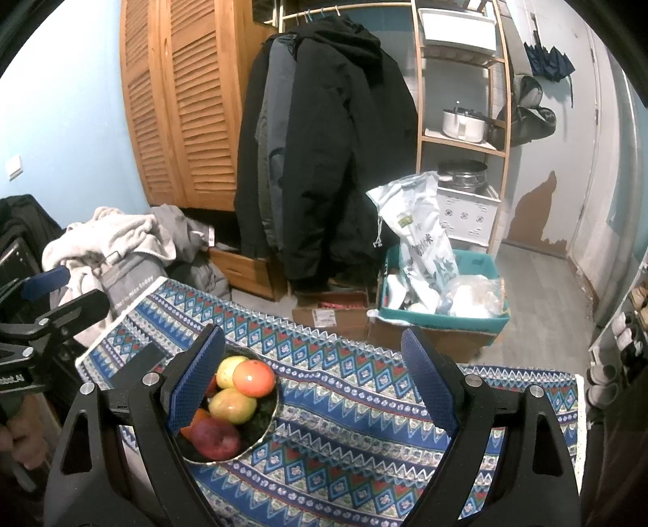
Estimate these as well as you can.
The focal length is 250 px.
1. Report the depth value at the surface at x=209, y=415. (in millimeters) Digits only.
335
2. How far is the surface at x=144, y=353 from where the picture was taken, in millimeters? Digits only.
459
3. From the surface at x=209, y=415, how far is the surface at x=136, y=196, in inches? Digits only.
47.4
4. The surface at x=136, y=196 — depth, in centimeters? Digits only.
104.6
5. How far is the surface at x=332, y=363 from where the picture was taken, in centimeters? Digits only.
41.0
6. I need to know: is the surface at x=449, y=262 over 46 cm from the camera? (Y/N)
Y
